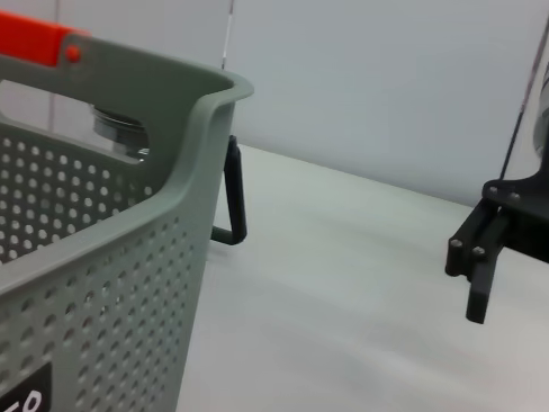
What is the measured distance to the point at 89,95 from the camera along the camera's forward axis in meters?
0.38

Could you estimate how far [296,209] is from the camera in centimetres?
74.2

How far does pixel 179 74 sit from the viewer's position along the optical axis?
35.5cm

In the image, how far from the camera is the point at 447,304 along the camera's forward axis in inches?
23.20

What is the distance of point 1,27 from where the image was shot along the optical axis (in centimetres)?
39.1

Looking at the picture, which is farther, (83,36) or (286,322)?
(286,322)

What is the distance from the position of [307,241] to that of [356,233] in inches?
2.64

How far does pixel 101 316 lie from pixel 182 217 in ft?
0.20

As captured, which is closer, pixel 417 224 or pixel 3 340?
pixel 3 340

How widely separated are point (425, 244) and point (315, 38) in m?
0.34

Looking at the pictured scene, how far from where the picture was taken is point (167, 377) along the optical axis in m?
0.34

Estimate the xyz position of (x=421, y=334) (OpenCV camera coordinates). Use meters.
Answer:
(0.113, 0.099, 0.532)

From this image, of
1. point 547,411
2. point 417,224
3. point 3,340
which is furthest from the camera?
point 417,224

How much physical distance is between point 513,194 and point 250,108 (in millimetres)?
631

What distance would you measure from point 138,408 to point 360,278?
325 mm

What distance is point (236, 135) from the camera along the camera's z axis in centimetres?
97.7

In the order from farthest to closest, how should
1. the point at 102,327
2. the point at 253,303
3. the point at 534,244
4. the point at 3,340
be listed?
the point at 253,303
the point at 534,244
the point at 102,327
the point at 3,340

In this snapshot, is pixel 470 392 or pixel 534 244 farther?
pixel 470 392

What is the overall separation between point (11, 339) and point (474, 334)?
1.371ft

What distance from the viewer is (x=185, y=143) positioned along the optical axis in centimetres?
27.7

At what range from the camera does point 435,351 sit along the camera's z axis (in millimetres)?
512

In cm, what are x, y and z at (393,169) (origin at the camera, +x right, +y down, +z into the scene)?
(15.7, -4.9, 90.7)

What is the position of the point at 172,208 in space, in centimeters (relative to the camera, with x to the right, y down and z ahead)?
(-4.0, 0.1, 26.6)
